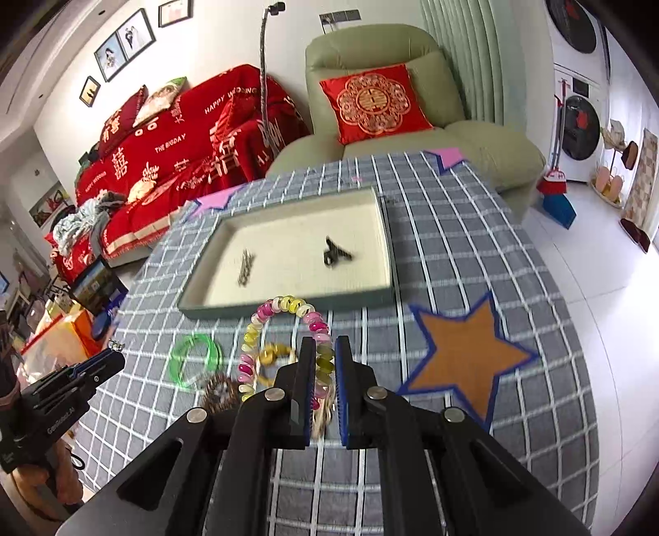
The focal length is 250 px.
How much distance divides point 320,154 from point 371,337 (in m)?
0.758

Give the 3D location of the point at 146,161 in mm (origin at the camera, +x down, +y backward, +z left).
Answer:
(-933, -1443, 1362)

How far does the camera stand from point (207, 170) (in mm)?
1090

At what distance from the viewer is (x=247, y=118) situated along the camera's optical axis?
1.056 m

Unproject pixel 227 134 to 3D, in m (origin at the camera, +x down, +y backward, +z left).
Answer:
(-0.694, -0.990, 0.448)

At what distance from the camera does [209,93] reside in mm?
1186

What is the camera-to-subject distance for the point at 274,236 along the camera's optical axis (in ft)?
1.359

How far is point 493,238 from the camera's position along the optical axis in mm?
299

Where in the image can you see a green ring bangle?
[194,361]

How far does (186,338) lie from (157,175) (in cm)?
178.8

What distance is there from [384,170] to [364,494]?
1.752ft

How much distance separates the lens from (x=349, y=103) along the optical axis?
2.897 feet

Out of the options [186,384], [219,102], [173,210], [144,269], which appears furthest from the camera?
[219,102]

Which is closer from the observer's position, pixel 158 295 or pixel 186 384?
pixel 186 384

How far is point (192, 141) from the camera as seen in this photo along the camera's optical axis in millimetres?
1361

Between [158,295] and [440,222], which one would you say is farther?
[158,295]

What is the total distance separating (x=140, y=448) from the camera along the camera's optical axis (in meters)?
0.215

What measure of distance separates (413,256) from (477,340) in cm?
13.8
